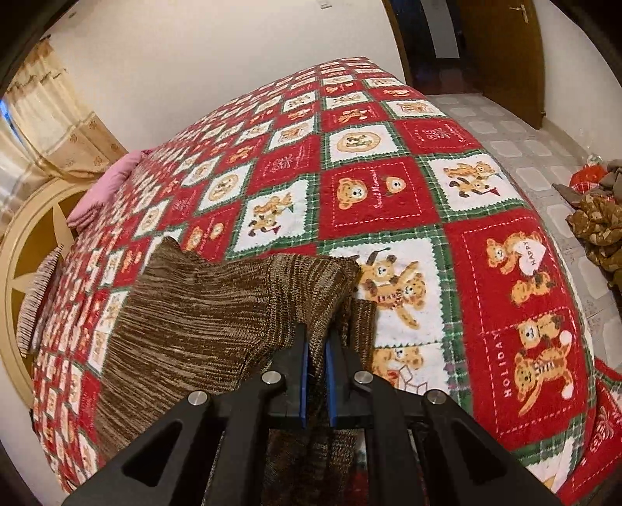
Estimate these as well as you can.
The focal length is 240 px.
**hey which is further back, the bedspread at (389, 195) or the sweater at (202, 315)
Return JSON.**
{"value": "bedspread"}

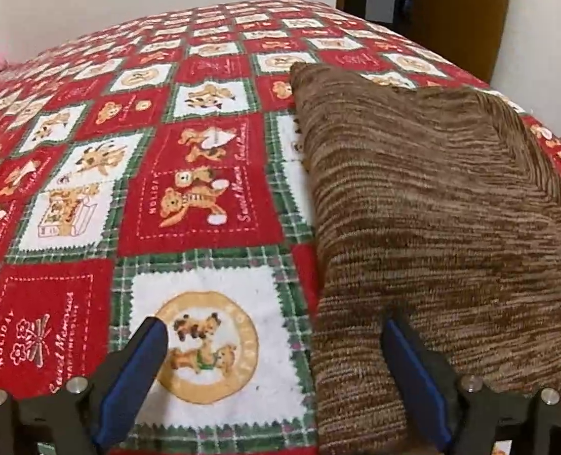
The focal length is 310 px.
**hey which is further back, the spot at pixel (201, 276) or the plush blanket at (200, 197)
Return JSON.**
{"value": "plush blanket at (200, 197)"}

